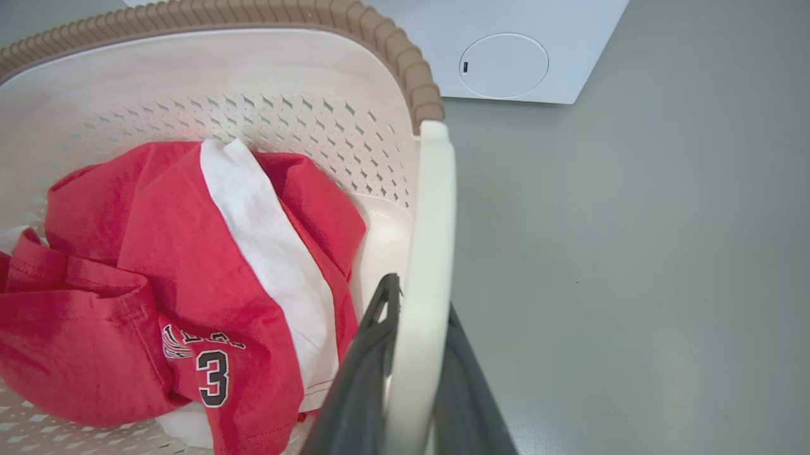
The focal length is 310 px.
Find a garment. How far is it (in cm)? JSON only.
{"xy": [159, 320], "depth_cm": 16.8}
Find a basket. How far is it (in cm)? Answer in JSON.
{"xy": [291, 74], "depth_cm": 14.0}
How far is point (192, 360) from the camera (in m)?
0.163
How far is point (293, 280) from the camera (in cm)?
17.0
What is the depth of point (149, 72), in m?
0.147
